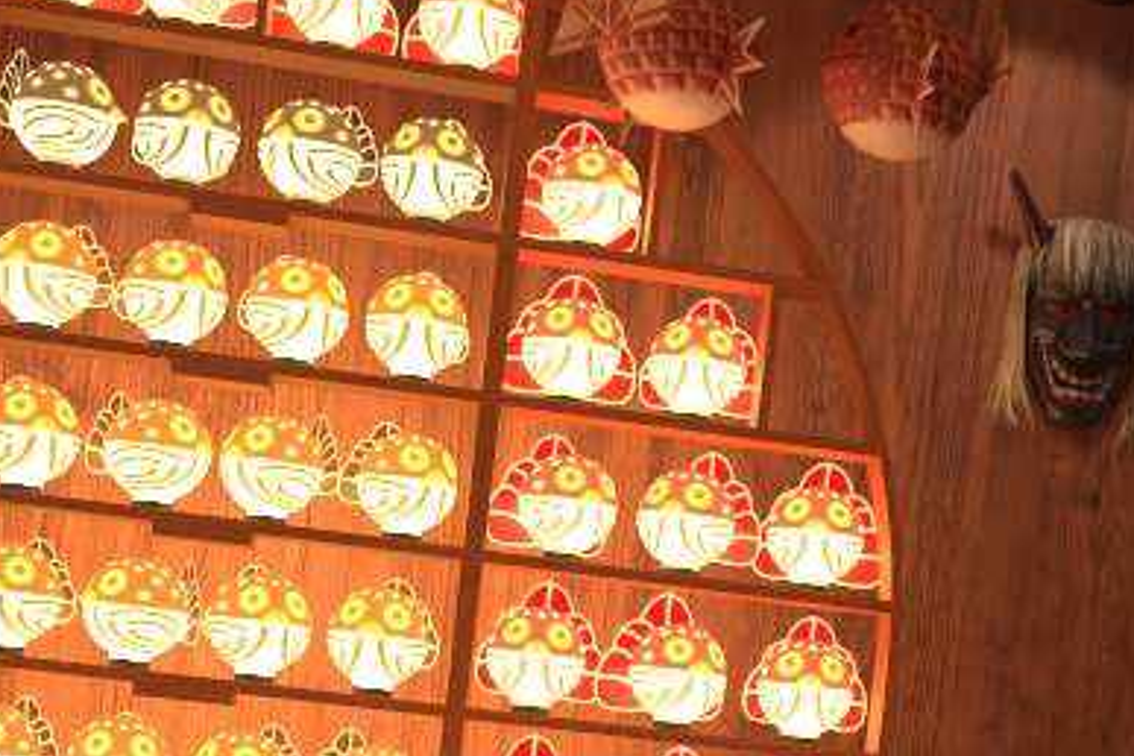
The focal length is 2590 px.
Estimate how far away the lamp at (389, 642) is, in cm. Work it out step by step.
Endpoints: (336, 665), (426, 606)
True size: about 15.0 cm
Size in the image = sqrt((426 - 336)^2 + (665 - 606)^2) = 108 px
Distance = focal length * true size / size in the image = 2590 * 15.0 / 108 = 359.7 cm
